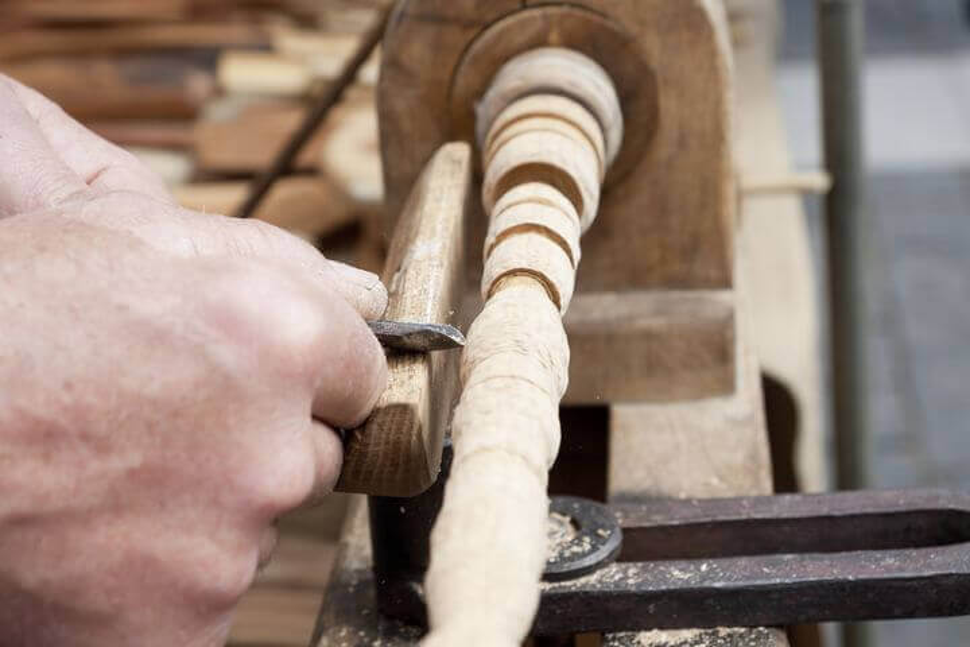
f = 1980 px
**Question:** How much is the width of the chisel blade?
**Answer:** about 0.4 in

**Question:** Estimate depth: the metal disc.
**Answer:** about 27.5 in

